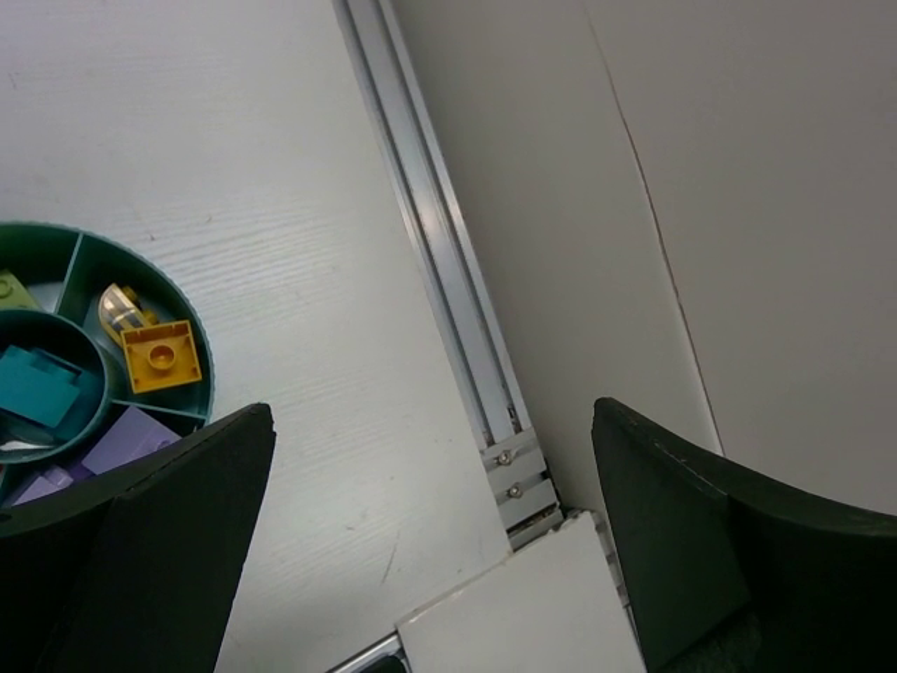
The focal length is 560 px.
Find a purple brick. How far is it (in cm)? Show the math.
Position in the image: (135, 435)
Edges: (86, 455), (158, 422)
Size in the image = √((158 - 86)² + (455 - 422)²) = 79 px
Actual size ≈ 3.3 cm
Depth = focal length · actual size / size in the image = 560 · 3.3 / 79 = 23.4 cm
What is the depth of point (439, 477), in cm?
42.5
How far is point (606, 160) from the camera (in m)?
0.376
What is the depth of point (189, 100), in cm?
37.6
